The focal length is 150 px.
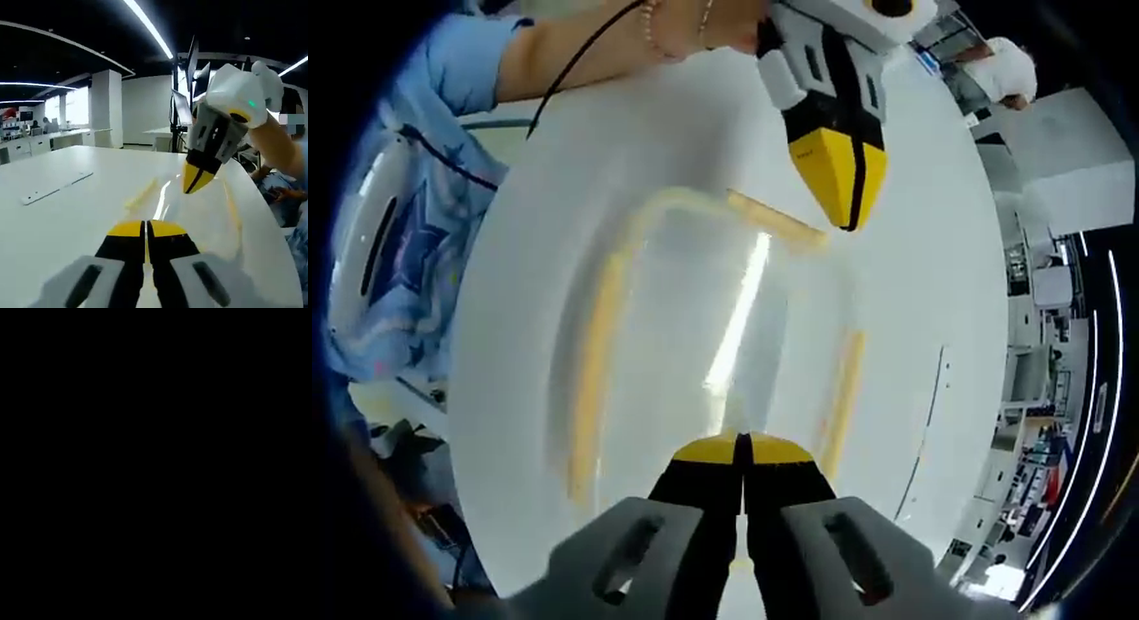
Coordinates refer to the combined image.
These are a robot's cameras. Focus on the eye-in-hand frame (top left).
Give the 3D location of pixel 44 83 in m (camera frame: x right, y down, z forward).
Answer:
(-3.976, -2.608, 3.902)

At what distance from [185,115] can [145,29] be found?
270.4 cm

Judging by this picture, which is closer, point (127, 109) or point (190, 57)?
point (190, 57)

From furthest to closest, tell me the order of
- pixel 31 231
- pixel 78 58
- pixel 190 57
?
pixel 78 58
pixel 190 57
pixel 31 231

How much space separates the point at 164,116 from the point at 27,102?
252.18 inches

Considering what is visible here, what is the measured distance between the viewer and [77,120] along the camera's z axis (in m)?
5.390

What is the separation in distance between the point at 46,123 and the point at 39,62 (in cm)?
212.5

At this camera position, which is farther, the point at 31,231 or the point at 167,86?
the point at 167,86

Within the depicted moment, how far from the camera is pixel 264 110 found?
0.403ft

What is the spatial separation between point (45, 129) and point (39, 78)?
1.849 meters

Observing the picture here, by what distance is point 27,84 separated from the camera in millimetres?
3241

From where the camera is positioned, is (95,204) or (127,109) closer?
(95,204)

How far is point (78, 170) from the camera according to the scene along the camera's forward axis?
55.4cm

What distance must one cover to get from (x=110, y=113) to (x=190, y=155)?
459.9 centimetres

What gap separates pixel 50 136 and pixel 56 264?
309.8cm

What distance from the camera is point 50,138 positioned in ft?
7.218

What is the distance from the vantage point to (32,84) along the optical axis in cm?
346.1

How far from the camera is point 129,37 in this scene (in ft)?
8.423

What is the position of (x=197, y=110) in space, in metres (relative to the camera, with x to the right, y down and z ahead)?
(0.064, -0.063, 0.201)

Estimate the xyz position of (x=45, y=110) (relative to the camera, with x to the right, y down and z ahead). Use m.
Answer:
(-5.329, -2.185, 5.724)

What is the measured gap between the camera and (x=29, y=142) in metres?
1.724

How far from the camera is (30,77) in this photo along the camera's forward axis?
3.048 meters

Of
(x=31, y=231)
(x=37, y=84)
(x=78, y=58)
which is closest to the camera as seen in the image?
(x=31, y=231)
